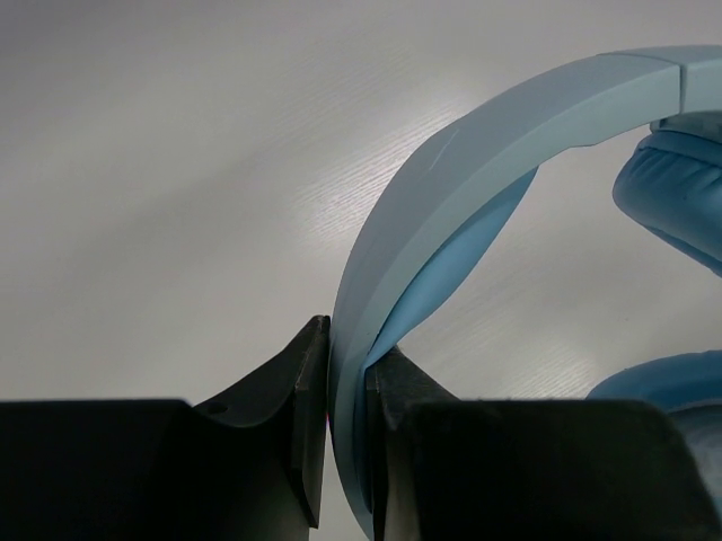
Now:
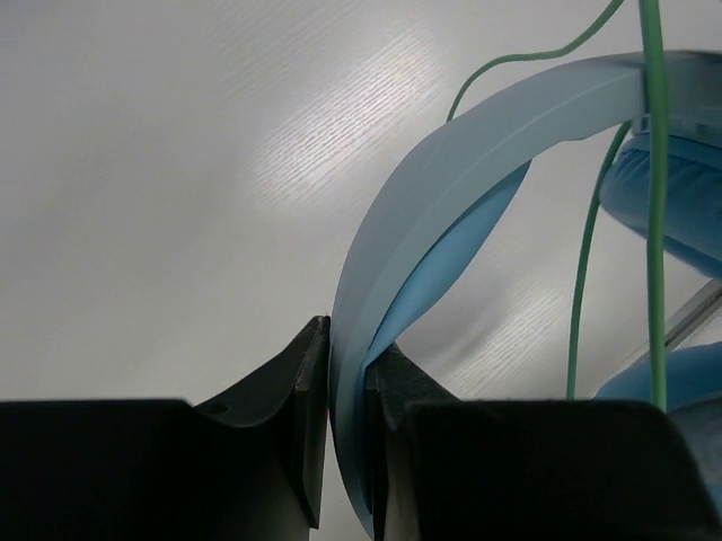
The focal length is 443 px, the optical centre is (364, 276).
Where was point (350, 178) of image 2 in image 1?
hidden
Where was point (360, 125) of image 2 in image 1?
hidden
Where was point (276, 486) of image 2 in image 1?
on the gripper
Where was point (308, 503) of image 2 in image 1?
on the gripper
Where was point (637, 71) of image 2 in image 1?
moved
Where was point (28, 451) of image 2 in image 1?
on the gripper
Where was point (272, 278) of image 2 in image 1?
hidden
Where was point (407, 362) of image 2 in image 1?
on the gripper
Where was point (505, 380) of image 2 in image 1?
hidden
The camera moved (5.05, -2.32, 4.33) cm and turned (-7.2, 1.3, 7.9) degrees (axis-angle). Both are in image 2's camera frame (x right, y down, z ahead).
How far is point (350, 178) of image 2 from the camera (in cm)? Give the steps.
In image 1: hidden, so can't triangulate
Depth by eye ≈ 34.9 cm
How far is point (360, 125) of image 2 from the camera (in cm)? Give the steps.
In image 1: hidden, so can't triangulate
Depth by eye ≈ 35.1 cm
